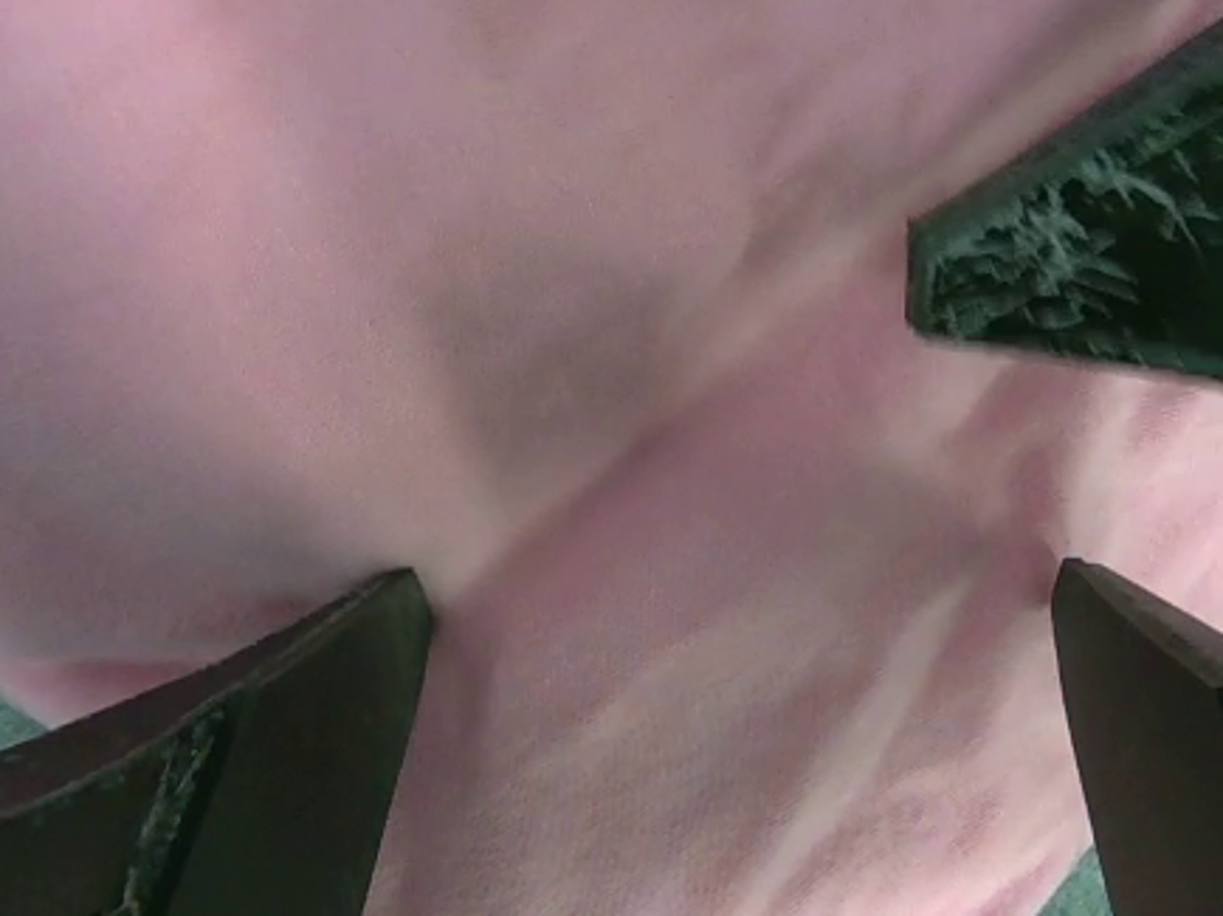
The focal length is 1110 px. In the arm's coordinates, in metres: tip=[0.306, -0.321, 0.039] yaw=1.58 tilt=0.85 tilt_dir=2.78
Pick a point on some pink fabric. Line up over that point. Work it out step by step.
Pink fabric: pixel (367, 173)
Where the gripper would land: (736, 595)
Error right in the picture ~ -0.046 m
Error up in the picture ~ 0.053 m
Picture right, in the arm's axes = (cos(yaw), sin(yaw)) = (cos(1.58), sin(1.58)) = (-0.009, 1.000)
Picture up, in the arm's axes = (-sin(yaw), cos(yaw)) = (-1.000, -0.009)
Move = error right * picture right + error up * picture up = -0.046 * (-0.009, 1.000) + 0.053 * (-1.000, -0.009) = (-0.053, -0.046) m
New position = tip + move = (0.306, -0.321) + (-0.053, -0.046) = (0.253, -0.367) m
Length of the move = sqrt((-0.053)**2 + (-0.046)**2) = 0.070 m
Already lined up (within 0.02 m)? 0.070 >= 0.02, so no
